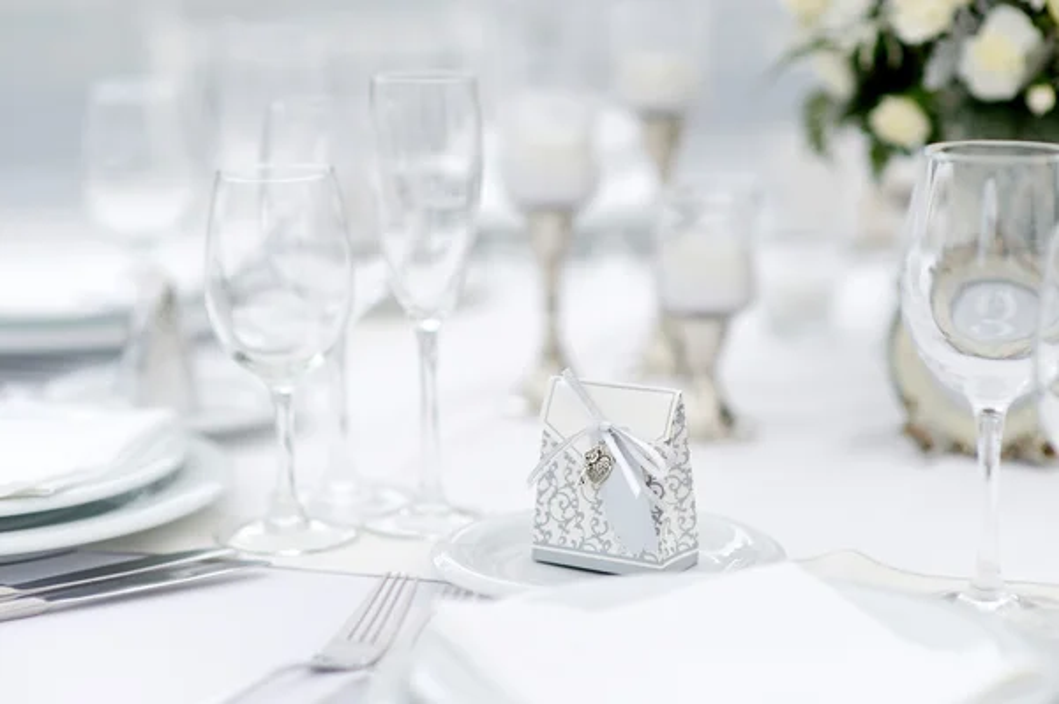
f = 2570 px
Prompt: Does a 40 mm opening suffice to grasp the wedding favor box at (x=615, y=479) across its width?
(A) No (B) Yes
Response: (A) No

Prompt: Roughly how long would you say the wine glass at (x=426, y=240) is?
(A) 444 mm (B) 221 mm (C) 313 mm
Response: (B) 221 mm

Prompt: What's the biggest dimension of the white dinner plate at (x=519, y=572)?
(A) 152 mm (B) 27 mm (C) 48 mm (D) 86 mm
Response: (A) 152 mm

